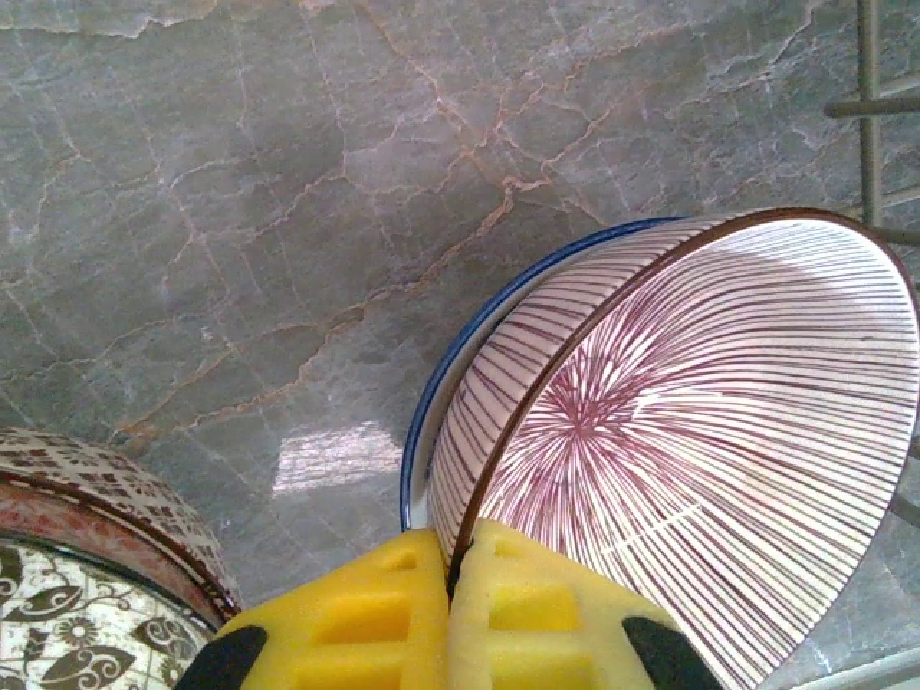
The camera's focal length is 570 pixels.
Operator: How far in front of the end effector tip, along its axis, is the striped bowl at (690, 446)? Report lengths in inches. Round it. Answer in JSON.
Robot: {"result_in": 2}
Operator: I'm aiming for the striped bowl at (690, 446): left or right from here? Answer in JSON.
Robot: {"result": "right"}
